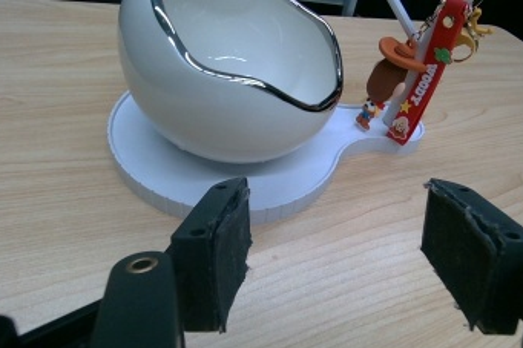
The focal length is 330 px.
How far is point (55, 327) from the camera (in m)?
0.06
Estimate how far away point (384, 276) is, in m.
0.21
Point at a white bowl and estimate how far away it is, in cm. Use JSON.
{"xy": [232, 62], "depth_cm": 24.6}
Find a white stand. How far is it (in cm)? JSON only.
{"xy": [171, 177], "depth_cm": 20.8}
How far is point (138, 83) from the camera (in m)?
0.17
